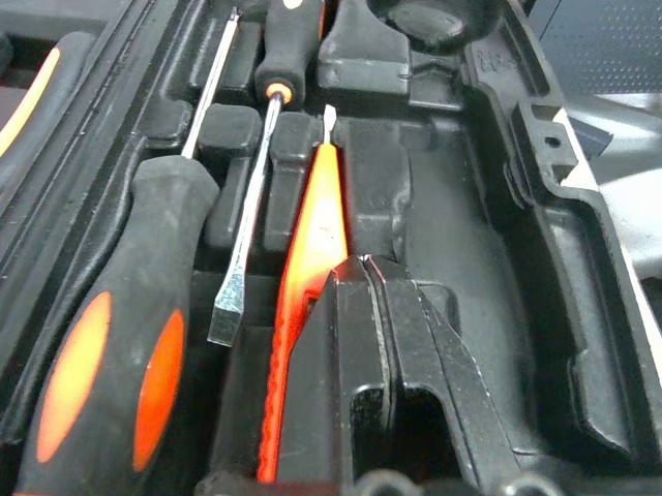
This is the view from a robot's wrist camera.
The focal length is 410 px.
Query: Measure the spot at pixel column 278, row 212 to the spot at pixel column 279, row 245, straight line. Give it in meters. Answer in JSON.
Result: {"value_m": 0.010}
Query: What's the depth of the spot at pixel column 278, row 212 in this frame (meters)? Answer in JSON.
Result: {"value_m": 0.115}
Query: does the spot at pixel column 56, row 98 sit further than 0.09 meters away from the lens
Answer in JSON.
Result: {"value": true}
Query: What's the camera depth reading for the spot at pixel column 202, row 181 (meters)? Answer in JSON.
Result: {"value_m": 0.113}
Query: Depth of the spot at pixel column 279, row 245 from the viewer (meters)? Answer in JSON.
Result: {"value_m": 0.111}
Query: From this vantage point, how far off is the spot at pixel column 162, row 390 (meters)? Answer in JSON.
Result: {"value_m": 0.085}
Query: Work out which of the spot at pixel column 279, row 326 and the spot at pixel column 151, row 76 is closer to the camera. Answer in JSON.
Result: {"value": "spot at pixel column 279, row 326"}
